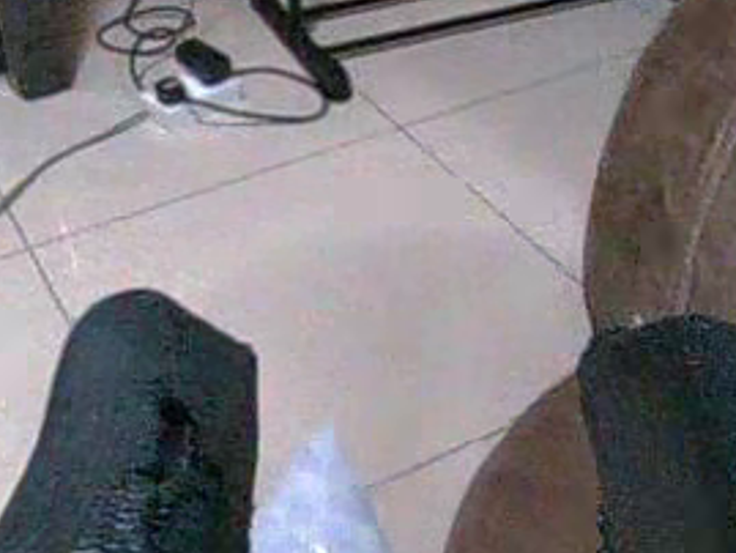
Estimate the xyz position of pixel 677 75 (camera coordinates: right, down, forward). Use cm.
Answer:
(16.4, -10.7, 59.5)

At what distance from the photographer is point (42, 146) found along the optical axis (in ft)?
5.17

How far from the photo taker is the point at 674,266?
0.60 m

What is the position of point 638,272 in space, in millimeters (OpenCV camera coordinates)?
(149, -2, 621)

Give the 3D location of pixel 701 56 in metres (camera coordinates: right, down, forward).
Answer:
(0.176, -0.116, 0.590)

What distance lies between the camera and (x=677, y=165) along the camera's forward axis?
590 millimetres

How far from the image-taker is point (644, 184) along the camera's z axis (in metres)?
0.60

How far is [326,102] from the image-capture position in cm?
163.2

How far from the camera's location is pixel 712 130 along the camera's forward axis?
1.904 feet

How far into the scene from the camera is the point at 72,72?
171.0cm

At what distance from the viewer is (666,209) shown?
0.60 meters

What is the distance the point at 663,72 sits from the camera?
1.970 feet
